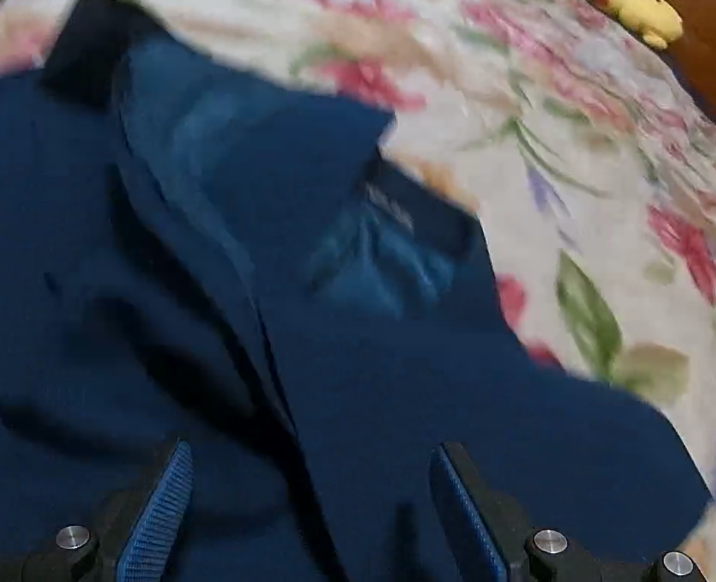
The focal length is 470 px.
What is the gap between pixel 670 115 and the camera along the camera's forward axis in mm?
822

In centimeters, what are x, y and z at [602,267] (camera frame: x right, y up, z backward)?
(19.3, 2.1, -33.1)

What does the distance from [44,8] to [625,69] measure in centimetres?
114.1

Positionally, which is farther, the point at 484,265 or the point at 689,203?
the point at 689,203

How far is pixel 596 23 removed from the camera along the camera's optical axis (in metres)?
1.014

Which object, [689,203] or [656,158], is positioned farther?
[656,158]

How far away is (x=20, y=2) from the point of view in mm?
324

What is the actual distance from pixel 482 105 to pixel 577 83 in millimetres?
352

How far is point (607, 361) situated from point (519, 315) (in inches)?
2.88

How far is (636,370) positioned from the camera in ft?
0.905

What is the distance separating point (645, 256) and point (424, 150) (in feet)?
0.739

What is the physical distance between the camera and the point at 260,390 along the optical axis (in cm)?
12.9

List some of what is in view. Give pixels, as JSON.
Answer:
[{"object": "rumpled garment", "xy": [96, 279]}]

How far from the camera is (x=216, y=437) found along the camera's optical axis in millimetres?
126

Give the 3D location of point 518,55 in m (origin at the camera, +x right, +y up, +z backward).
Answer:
(0.238, 0.342, -0.591)

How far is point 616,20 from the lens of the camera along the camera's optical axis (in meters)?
1.052

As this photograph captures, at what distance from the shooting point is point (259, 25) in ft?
1.264

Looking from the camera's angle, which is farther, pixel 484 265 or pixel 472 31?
pixel 472 31
